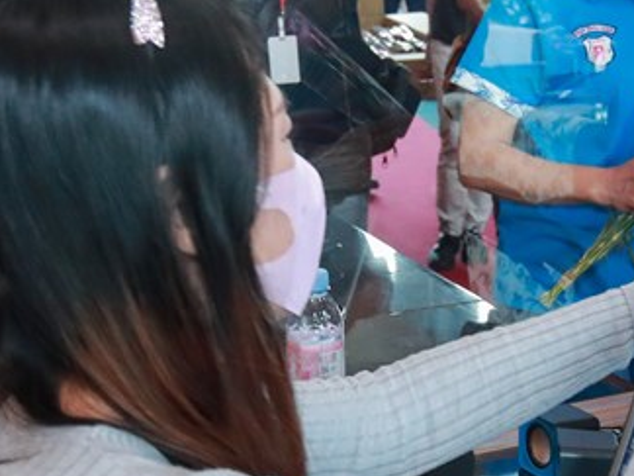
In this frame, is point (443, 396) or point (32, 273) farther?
point (443, 396)

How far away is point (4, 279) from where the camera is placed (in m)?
0.94

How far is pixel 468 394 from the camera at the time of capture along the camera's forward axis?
1.23 meters

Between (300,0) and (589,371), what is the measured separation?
1229 mm

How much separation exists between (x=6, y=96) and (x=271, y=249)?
8.8 inches

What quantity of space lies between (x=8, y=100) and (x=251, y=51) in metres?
0.15

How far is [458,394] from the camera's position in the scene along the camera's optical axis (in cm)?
123

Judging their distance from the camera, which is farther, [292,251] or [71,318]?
[292,251]

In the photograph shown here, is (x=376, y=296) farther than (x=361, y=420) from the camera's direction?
Yes

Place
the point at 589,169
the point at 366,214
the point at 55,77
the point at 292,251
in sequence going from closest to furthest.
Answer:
the point at 55,77, the point at 292,251, the point at 589,169, the point at 366,214

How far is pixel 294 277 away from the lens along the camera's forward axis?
3.61 feet

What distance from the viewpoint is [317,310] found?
195 cm

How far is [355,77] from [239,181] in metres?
1.53

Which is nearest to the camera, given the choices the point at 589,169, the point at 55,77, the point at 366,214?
the point at 55,77

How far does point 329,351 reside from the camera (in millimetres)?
1826

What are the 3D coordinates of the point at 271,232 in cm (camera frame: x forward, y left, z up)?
(103, 3, 0)

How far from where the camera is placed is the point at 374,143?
253 centimetres

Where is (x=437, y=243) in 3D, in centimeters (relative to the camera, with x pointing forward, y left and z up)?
(514, -43, -2)

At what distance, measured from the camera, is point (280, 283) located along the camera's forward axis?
42.3 inches

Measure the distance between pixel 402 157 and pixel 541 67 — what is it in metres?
0.68

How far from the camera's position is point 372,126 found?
250 centimetres

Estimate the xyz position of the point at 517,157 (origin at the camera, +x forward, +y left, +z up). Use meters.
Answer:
(2.05, -0.29, 0.12)

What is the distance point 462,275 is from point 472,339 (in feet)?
11.6
